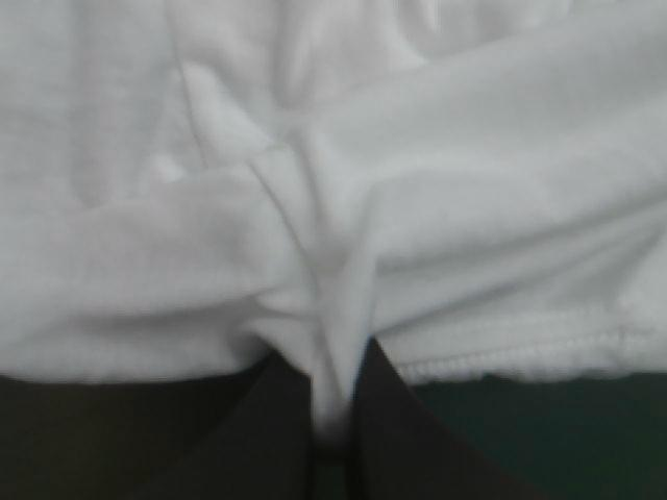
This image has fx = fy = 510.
[INFO] viewer distance to the spot at (396, 138) (cm): 12.5
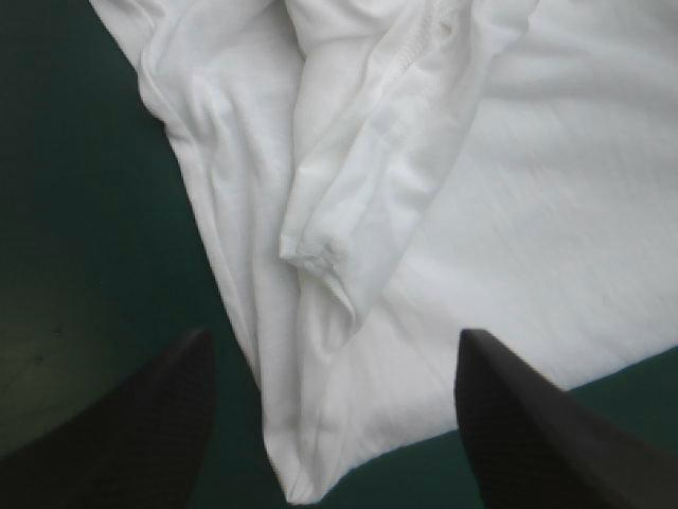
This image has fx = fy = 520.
[INFO] viewer distance to the stitched hem at pixel (341, 294) (cm): 20.3
